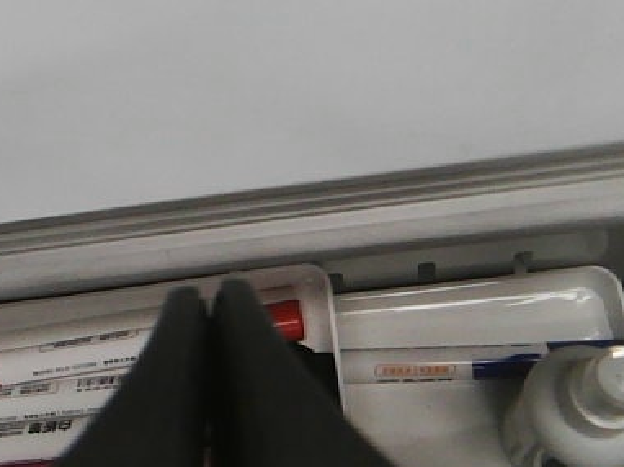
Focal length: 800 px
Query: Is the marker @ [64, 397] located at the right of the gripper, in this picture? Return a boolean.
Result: false
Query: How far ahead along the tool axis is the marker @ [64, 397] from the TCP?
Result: 7.0 in.
